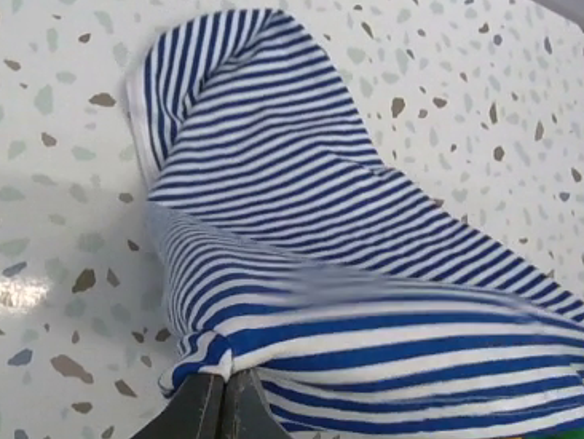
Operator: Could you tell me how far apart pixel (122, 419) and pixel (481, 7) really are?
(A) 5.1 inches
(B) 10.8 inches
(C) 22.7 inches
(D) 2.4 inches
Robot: (C)
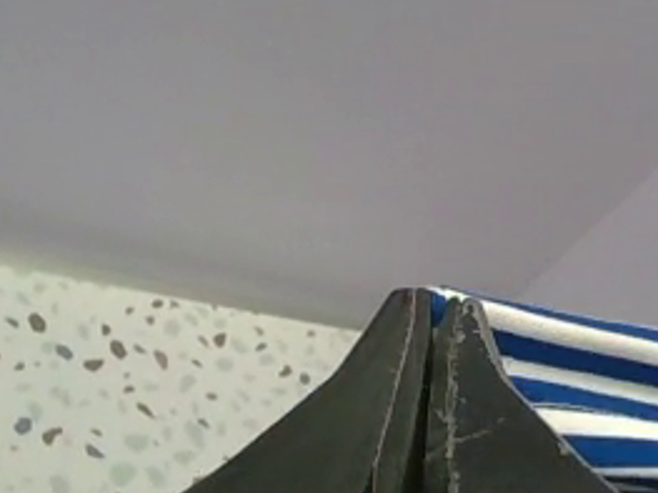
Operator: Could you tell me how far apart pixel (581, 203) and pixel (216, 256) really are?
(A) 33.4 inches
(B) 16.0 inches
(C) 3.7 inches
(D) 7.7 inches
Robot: (B)
